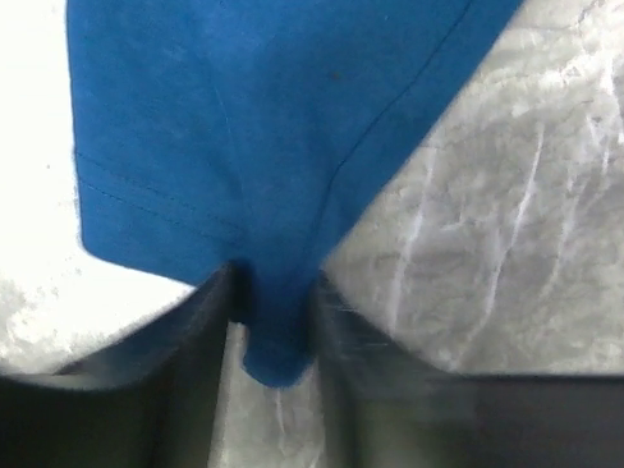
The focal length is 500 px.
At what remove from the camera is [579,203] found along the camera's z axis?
14.8cm

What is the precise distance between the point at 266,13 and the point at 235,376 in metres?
0.110

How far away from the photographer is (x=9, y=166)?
146 millimetres

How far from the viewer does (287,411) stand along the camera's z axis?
0.163m

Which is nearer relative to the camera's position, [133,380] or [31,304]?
[133,380]

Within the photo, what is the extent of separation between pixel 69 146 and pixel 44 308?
53 mm

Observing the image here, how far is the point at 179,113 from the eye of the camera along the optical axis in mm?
141

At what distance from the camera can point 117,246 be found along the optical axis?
0.495 feet

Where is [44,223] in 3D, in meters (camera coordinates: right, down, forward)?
(-0.082, -0.003, 0.149)

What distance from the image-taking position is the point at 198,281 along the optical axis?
0.153 metres

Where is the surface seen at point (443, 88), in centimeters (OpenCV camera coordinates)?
(3.7, -4.1, 14.0)

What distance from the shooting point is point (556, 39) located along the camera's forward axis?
13.8cm

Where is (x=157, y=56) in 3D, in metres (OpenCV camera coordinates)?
(-0.043, -0.050, 0.137)

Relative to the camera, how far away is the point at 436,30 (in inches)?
5.35

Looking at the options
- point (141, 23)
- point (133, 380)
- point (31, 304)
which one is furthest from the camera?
point (31, 304)

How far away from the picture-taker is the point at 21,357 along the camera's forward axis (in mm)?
159

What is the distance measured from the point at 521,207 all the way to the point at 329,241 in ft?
0.187

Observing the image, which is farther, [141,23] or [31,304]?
[31,304]

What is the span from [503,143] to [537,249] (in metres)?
0.034

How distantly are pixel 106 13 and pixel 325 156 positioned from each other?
73 mm

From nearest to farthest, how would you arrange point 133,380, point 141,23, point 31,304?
point 133,380 < point 141,23 < point 31,304

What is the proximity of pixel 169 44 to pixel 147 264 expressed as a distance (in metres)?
0.065
